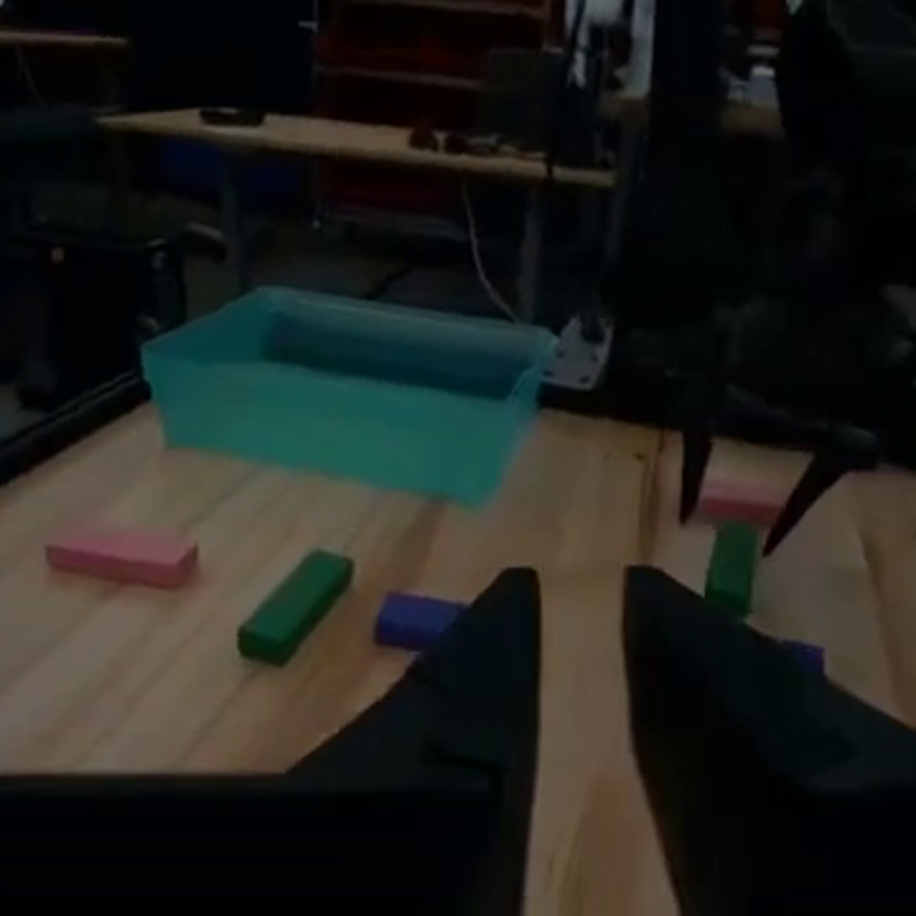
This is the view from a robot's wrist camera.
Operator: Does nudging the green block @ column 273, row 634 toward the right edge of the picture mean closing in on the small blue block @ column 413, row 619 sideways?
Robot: Yes
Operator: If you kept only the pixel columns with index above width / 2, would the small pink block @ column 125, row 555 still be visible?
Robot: No
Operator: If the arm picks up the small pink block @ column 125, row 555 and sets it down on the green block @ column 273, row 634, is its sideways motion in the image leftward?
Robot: No
